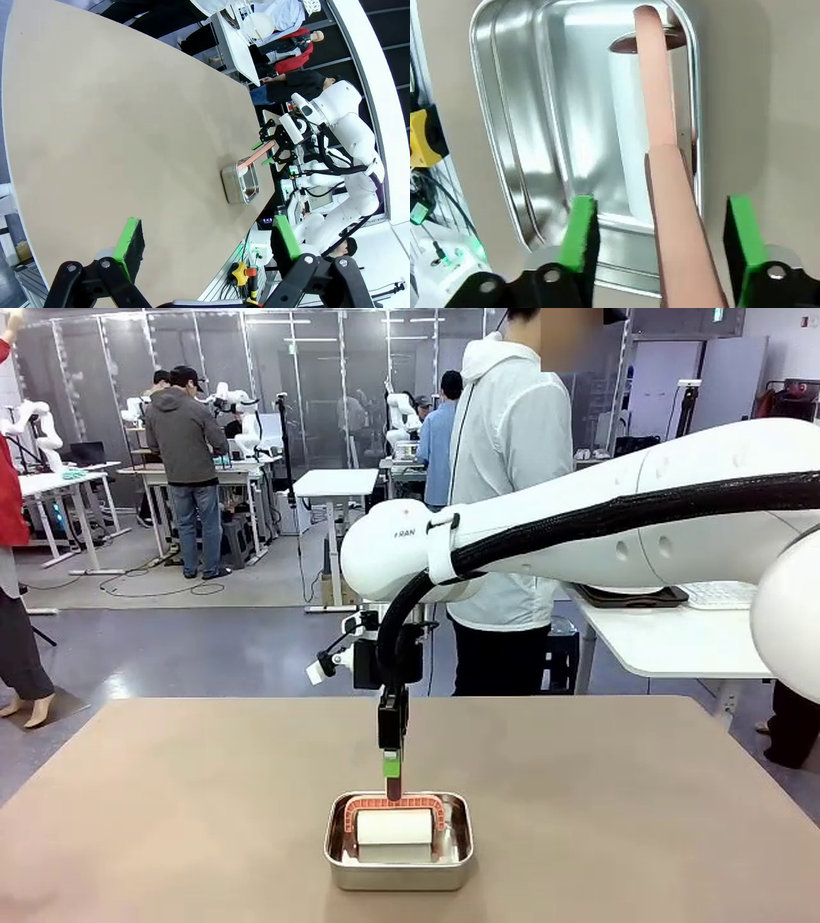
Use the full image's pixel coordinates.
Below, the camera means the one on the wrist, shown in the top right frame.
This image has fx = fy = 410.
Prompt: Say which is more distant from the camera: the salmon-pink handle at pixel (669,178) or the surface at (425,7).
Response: The surface at (425,7)

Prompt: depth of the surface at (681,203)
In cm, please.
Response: 14 cm

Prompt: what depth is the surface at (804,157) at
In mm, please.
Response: 224 mm

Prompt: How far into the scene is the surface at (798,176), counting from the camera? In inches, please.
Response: 9 in

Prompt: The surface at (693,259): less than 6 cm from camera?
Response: No

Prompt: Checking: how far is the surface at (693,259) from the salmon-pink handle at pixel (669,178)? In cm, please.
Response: 4 cm

